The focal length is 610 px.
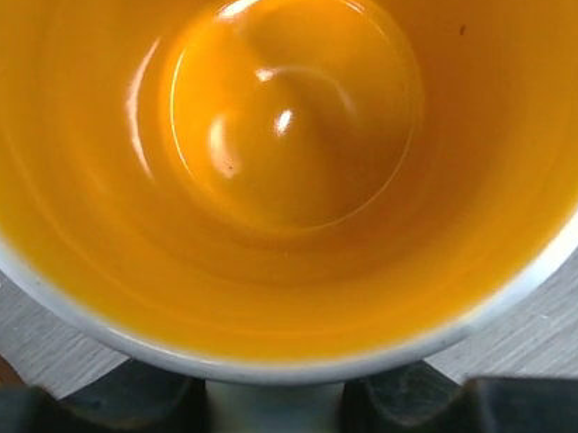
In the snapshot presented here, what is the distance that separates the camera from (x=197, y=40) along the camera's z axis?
0.169m

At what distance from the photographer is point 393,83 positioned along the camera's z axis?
0.170 meters

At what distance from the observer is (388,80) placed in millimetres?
170

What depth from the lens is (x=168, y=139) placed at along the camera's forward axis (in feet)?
0.524

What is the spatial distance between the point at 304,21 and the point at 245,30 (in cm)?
1.7

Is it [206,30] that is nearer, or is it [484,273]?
[484,273]

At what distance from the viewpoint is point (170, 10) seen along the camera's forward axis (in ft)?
0.493

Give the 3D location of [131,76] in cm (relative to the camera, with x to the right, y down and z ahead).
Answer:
(-3.6, -3.2, 13.9)

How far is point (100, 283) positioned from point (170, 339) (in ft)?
0.045

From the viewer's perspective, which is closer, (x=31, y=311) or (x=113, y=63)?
(x=113, y=63)

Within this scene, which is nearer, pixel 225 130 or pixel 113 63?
pixel 113 63

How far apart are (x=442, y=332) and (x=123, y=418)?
0.036 metres

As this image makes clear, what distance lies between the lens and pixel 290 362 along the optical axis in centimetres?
6.9

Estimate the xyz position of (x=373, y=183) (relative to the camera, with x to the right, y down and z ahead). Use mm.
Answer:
(24, -9, 171)

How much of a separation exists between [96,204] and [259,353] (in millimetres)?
45

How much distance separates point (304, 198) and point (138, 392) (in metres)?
0.101

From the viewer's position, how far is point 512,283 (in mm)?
66

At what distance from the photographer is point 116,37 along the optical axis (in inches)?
5.08

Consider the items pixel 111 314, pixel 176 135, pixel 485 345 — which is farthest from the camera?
pixel 485 345

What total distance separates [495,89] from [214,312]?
6.2 cm

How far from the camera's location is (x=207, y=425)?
0.088m

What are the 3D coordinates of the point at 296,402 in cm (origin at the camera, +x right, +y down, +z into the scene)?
(0.1, 2.7, 8.9)

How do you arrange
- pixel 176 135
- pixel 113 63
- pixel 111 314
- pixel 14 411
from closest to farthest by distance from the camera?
pixel 14 411, pixel 111 314, pixel 113 63, pixel 176 135
